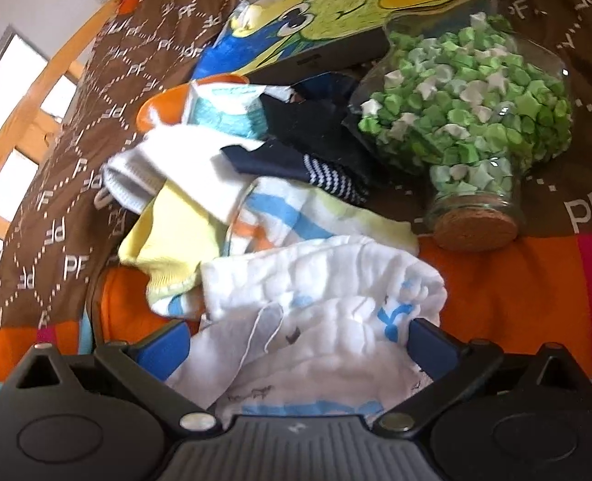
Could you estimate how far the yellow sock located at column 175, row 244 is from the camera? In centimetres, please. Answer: ~18.4 cm.
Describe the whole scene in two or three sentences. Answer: A dark gripper reaches in from the bottom of the view towards a pile of crumpled cloths in white, yellow, blue and dark colours. The pile lies on a brown patterned fabric with orange areas, next to a clear jar with a cork that holds many small green and white pieces. Part of a colourful cartoon picture shows at the top, and there is a wooden frame at the upper left.
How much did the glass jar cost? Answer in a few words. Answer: Can't tell from the photo.
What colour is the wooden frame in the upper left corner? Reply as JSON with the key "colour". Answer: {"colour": "light brown"}
